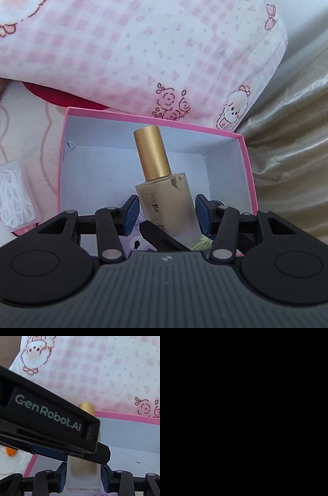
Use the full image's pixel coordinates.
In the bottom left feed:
### What's the depth of the point at 133,344 in this frame? Answer in m.
roughly 0.296 metres

### Which sits further from the lens, the point at 148,460 or the point at 48,411?
the point at 148,460

### Please tell me the depth of the point at 95,336 as seen from the camera. Answer in m.
roughly 0.313 metres

### is the point at 55,416 behind the point at 98,354 depth-wise
nope

### Estimate the distance from the camera to the point at 157,482. Answer in m.
roughly 0.077 metres

### How far does the point at 48,411 sit from the point at 55,416? Answer in m.
roughly 0.004 metres

